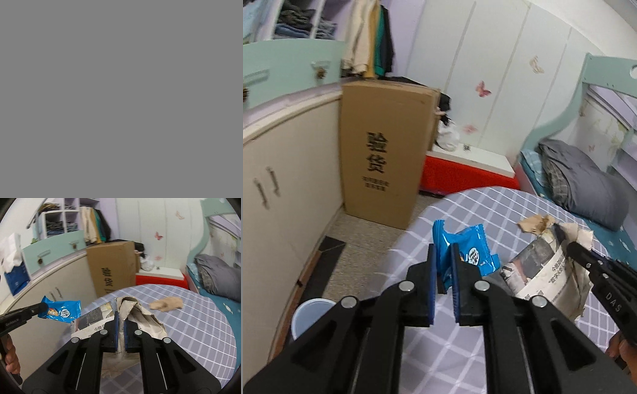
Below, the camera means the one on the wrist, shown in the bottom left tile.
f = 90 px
Q1. does the crumpled newspaper at (135,315) sit further than 6 in away from the lens
(Y/N)
A1. N.

Q2. The round bench at (195,318) is how far from the camera?
A2. 8.0 in.

Q3. distance from camera to the spot at pixel (58,337)?
A3. 26.2 in.

Q4. please estimate depth for the spot at pixel (132,287)
A4. 14.8 in.

Q5. depth of the spot at pixel (97,249)
A5. 31.9 in.

